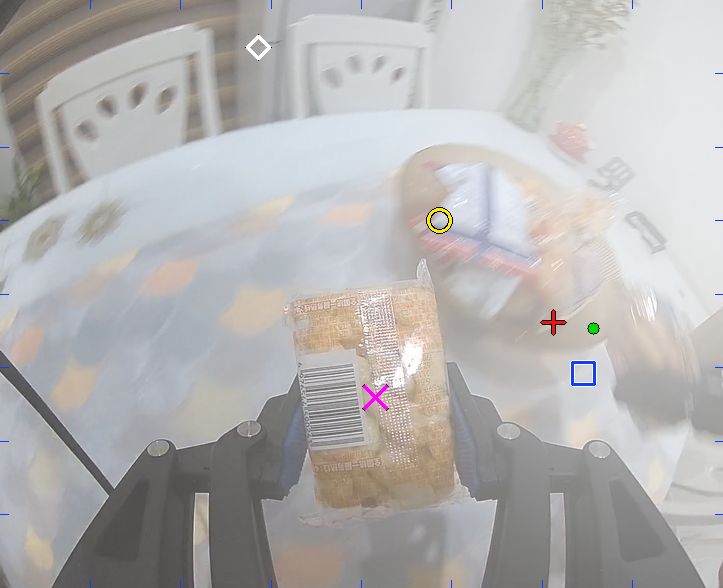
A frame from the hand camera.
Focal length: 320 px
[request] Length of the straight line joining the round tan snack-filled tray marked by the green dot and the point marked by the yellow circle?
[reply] About 178 mm apart.
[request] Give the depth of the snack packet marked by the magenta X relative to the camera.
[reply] I'd say 86 mm.
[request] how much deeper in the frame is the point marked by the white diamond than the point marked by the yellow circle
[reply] Roughly 525 mm.
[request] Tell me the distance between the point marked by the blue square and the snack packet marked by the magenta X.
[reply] About 297 mm, straight-line.
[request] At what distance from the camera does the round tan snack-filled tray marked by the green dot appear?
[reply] It's roughly 231 mm from the lens.
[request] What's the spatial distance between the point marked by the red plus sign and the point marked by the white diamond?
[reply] roughly 1084 mm
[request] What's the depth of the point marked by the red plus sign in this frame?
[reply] Around 249 mm.
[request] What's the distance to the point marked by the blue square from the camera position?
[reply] Close to 266 mm.
